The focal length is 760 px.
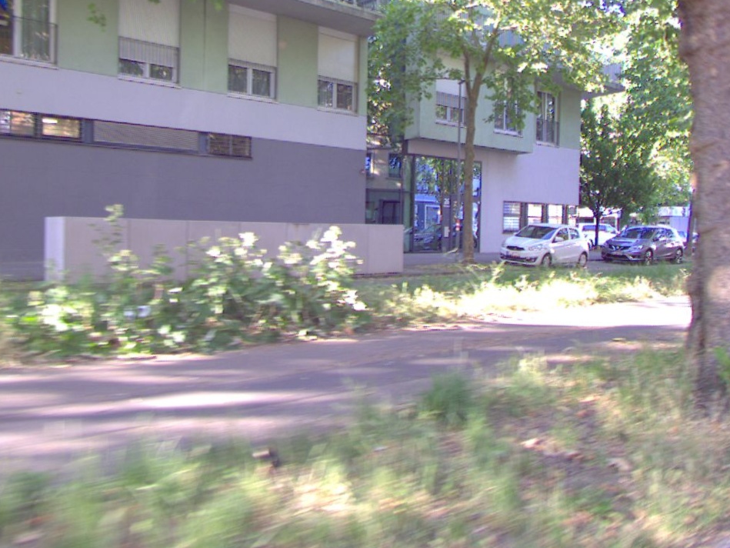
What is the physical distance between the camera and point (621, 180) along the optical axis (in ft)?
139

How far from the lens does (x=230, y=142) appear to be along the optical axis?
23.5 metres

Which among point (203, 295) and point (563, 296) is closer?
point (203, 295)

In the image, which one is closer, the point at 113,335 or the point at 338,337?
the point at 113,335

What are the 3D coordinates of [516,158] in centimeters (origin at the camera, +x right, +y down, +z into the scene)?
(675, -501, 3479)

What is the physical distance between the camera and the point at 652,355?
6.75m

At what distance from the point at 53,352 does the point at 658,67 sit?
107 feet

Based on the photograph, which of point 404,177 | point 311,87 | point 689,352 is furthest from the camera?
point 404,177

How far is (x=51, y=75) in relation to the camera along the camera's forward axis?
19413mm

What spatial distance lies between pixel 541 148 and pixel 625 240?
7.22 m

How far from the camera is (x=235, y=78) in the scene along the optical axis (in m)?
24.0

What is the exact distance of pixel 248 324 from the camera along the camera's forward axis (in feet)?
26.9

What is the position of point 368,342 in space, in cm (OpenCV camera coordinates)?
(2, 67, 785)

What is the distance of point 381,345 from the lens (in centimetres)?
776

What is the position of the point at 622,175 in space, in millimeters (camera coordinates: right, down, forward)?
(13753, -5118, 42177)

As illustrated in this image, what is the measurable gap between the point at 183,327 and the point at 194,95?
16456mm

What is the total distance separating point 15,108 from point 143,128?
3718mm

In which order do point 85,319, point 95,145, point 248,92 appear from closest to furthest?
point 85,319
point 95,145
point 248,92

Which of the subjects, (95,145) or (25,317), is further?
(95,145)

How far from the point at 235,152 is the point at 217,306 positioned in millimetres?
16675

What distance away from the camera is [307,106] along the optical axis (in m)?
25.8

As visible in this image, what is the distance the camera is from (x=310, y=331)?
832cm

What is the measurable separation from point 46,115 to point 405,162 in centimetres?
1443
